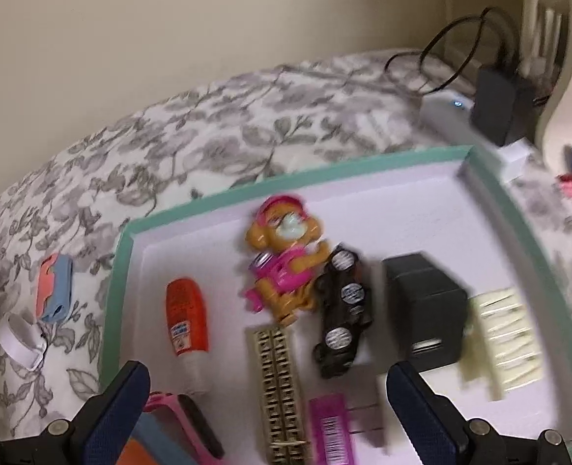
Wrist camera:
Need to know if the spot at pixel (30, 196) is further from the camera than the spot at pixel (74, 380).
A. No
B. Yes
B
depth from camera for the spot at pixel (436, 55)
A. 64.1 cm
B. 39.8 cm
B
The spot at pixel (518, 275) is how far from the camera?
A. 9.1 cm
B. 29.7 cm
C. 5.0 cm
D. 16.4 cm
D
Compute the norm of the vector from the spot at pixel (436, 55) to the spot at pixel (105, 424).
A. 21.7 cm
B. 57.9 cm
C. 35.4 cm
B
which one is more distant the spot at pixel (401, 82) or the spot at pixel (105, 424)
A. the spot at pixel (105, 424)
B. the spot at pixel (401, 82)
B
